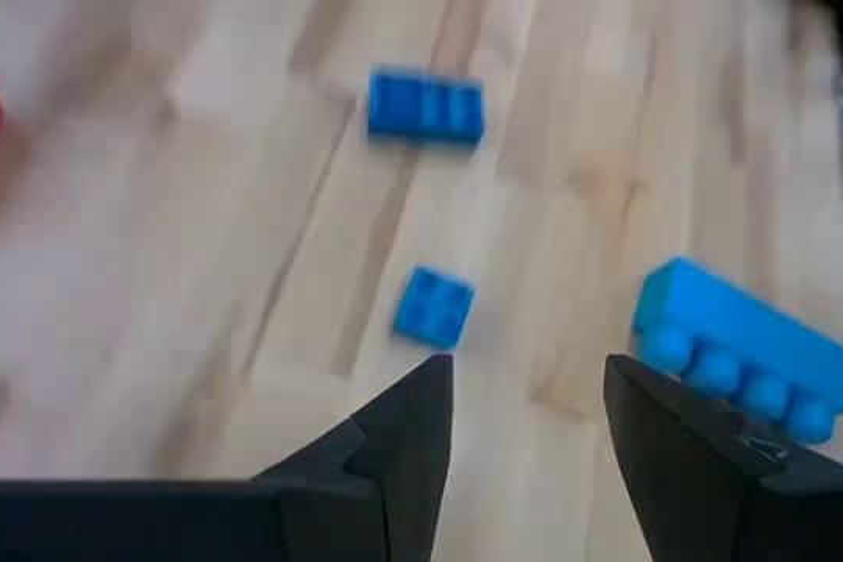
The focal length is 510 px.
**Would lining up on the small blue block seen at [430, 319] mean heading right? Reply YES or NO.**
NO

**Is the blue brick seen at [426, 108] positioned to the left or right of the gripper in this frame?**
From the hand's current position, the blue brick seen at [426, 108] is to the left.

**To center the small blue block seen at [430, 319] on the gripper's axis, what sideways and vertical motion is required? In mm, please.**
To line the gripper up with the small blue block seen at [430, 319] in its own frame, it should move 37 mm to the left and 41 mm down.

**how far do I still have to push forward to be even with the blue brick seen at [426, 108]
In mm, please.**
In the pointing direction, the distance still to close between the jaws and the blue brick seen at [426, 108] is 194 mm.

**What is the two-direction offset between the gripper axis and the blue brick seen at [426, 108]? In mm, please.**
Aligning the claw with the blue brick seen at [426, 108] in gripper coordinates takes 43 mm to the left and 52 mm up.

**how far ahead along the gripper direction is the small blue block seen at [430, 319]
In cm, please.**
Moving straight along its axis, the tool tip reaches the level of the small blue block seen at [430, 319] after 12.1 cm.

